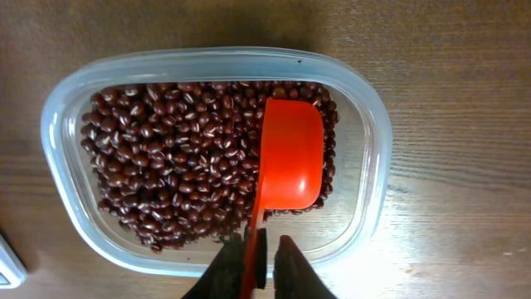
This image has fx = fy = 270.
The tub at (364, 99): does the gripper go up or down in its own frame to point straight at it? up
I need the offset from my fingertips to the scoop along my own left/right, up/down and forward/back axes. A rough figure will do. right by 0.01 meters, up by 0.02 meters, forward by 0.04 meters
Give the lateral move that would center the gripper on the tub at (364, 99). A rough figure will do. right by 0.04 meters
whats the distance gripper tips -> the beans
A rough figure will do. around 0.07 meters
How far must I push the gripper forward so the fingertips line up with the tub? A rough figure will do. around 0.04 meters
